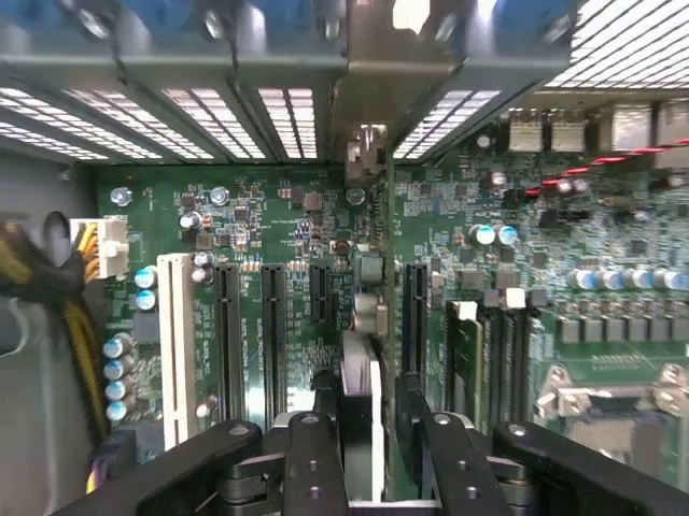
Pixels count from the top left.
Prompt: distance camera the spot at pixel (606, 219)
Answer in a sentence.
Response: The camera sees the spot at pixel (606, 219) at a depth of 19.1cm.

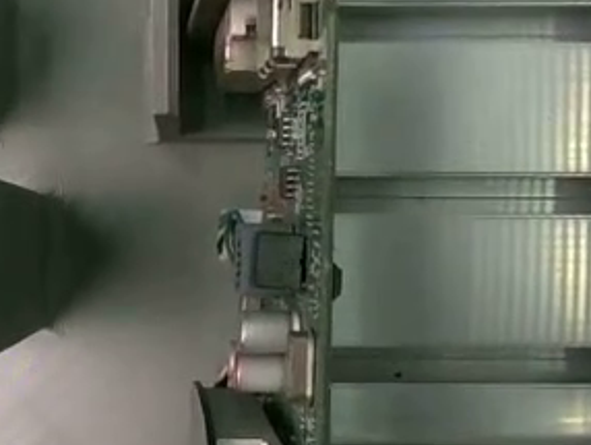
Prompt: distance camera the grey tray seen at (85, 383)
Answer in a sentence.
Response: The camera sees the grey tray seen at (85, 383) at a depth of 18.2cm.

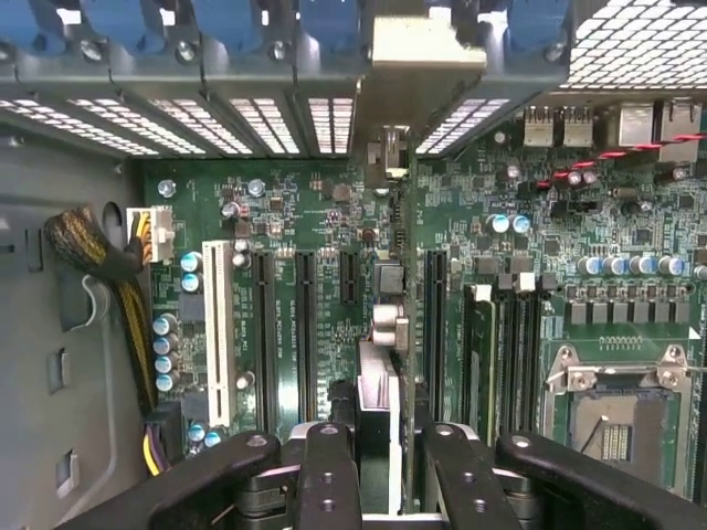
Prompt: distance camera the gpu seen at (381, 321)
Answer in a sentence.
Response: The camera sees the gpu seen at (381, 321) at a depth of 13.3cm.

